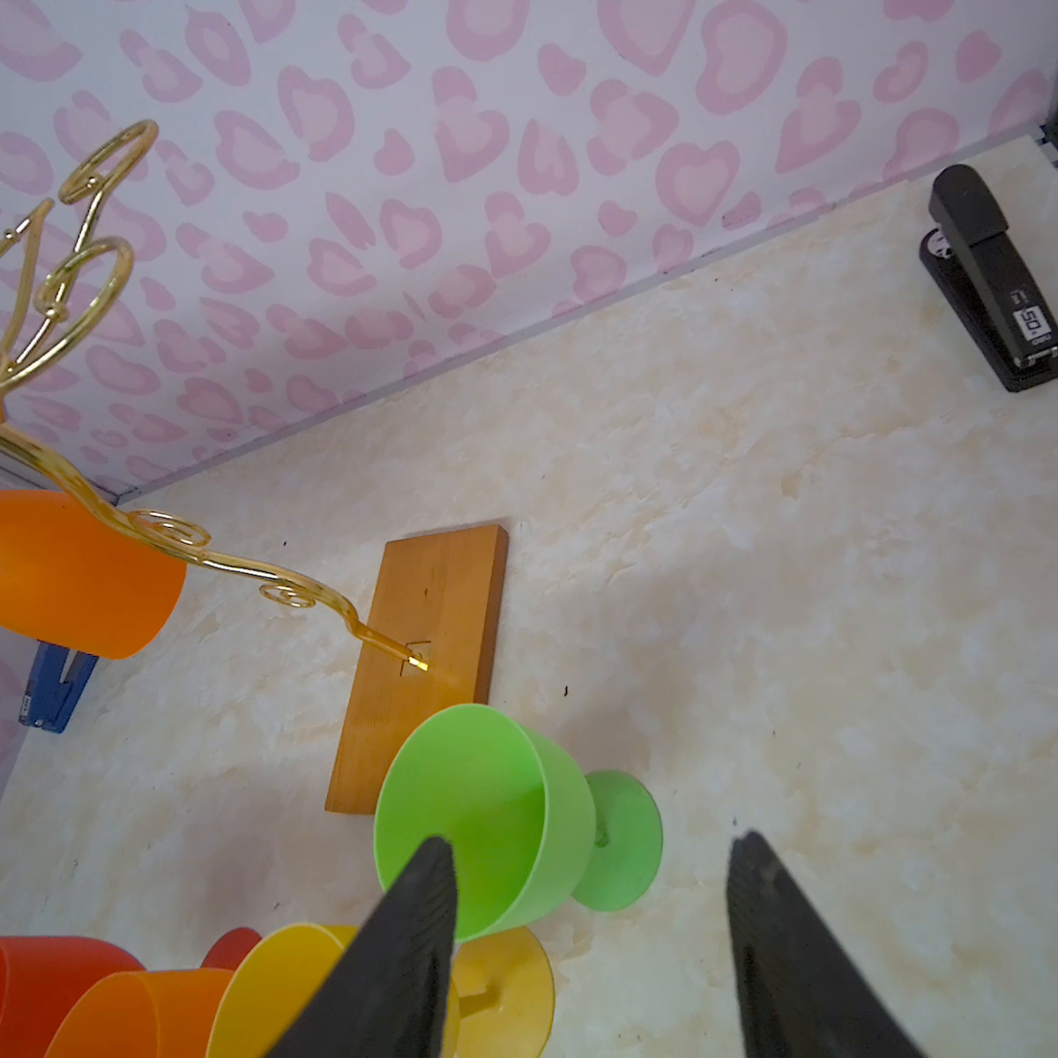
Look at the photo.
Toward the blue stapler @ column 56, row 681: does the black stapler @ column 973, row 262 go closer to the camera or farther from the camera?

Farther

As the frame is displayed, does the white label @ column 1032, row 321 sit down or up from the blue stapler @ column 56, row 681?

Up

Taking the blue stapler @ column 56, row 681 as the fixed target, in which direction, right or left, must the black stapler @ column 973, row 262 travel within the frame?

Left

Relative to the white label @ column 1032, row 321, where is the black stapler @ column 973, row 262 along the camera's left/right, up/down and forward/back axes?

2.0 cm left, 4.5 cm up and 2.5 cm forward

